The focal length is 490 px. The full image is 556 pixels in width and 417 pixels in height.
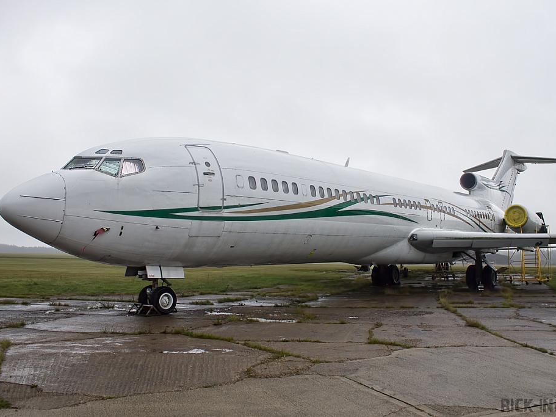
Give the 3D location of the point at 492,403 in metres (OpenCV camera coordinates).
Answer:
(1.86, 1.69, 4.16)

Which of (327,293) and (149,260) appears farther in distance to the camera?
(327,293)

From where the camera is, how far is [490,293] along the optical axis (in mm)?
16472

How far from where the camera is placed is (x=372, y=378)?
16.0 ft

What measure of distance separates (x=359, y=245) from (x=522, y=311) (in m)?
4.97

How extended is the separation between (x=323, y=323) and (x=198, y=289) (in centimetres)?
886

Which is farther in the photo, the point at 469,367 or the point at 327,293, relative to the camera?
the point at 327,293

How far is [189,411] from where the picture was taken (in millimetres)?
3910

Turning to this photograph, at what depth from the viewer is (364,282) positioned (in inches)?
899

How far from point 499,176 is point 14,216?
2619cm

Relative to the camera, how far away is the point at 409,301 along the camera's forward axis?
13596mm

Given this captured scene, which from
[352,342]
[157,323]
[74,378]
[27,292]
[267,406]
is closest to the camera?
[267,406]

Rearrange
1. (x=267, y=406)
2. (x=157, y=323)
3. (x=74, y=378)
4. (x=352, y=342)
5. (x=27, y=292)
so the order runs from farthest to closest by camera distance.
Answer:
(x=27, y=292) > (x=157, y=323) > (x=352, y=342) > (x=74, y=378) > (x=267, y=406)

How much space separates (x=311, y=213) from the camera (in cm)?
1240

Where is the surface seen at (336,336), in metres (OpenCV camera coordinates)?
(0.90, 1.96, 7.40)

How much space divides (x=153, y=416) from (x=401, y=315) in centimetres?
729

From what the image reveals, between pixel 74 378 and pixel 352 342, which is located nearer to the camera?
pixel 74 378

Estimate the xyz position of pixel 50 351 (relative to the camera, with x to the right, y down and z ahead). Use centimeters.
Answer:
(-287, 181, 622)

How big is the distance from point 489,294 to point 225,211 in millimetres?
10518

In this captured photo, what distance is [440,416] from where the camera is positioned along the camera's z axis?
381 centimetres

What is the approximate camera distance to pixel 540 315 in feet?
32.7

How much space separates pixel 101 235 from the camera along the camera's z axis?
8.91m

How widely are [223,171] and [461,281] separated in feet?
61.2
